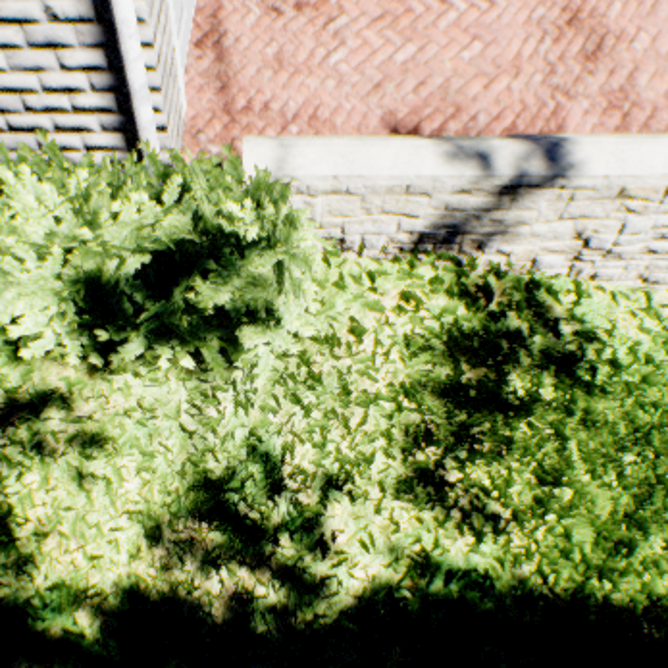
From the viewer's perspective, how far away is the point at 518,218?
13.4 ft

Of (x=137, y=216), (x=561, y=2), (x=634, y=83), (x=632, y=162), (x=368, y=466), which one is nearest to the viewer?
(x=137, y=216)

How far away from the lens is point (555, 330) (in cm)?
425

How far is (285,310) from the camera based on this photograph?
335cm

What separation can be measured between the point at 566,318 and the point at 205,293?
8.08 feet

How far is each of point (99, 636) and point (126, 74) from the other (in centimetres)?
293

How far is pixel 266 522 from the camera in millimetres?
3439

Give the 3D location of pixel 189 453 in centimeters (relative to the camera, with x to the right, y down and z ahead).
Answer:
(-83, 68, 337)

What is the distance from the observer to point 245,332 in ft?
11.7

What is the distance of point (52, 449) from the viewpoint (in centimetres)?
329

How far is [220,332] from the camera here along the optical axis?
11.3 feet

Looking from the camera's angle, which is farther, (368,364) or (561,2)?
(561,2)

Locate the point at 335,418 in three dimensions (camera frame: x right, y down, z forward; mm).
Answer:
(-5, 511, 3622)

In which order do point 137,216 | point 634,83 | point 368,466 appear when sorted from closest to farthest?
point 137,216 → point 368,466 → point 634,83

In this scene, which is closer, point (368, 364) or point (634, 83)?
point (368, 364)

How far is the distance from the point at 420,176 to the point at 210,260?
1.38 m

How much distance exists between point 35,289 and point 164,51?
145 centimetres

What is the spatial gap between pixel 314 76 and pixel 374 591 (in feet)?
13.0

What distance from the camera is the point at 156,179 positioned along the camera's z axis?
3.34m

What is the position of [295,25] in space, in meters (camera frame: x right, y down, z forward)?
(-0.38, -2.62, 5.60)

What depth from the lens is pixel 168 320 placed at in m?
3.29

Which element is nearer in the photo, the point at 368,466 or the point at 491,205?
the point at 368,466

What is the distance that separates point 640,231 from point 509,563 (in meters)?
2.24
